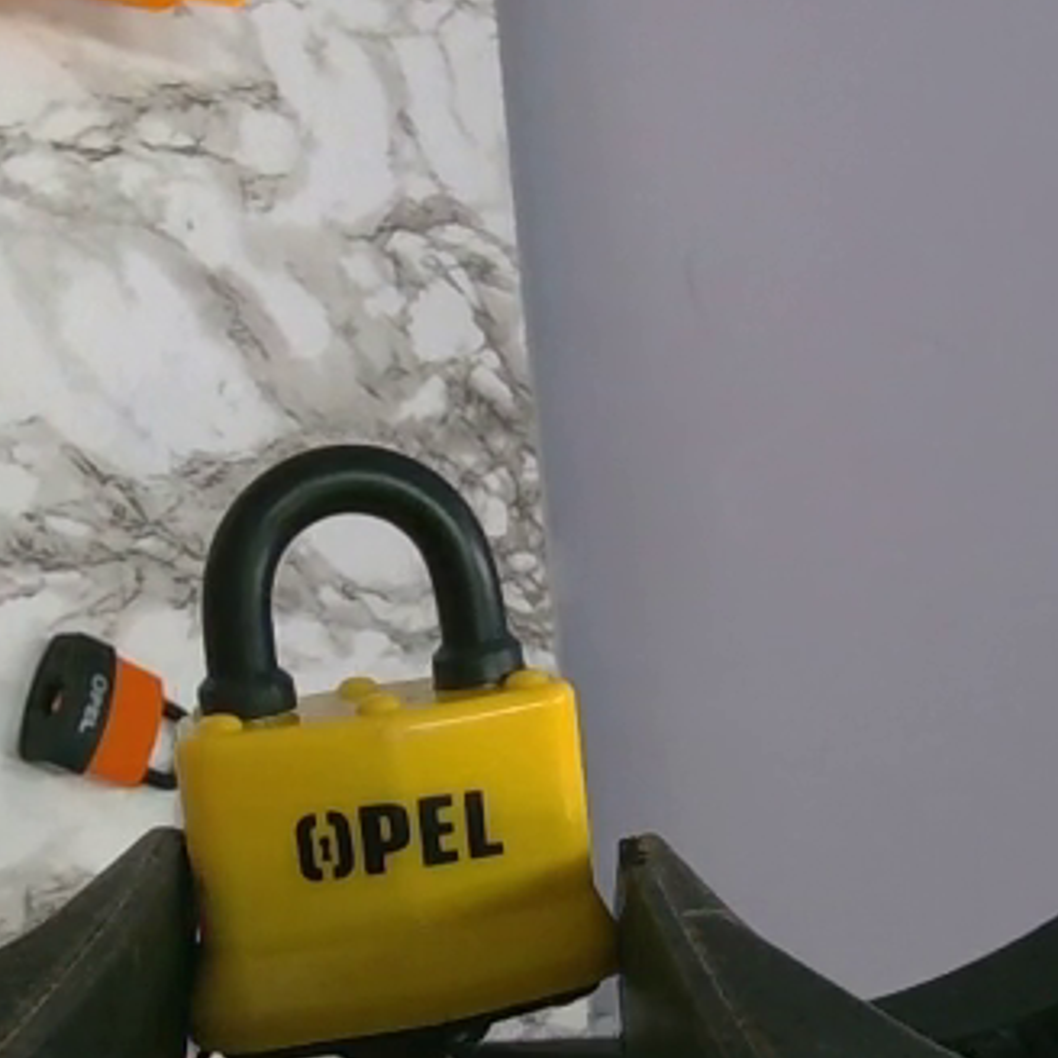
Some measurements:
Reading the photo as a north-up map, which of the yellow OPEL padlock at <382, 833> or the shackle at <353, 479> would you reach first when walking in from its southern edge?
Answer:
the yellow OPEL padlock
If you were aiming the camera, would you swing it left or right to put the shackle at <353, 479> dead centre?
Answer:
left
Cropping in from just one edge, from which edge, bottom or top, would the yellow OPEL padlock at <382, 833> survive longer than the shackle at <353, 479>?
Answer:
top
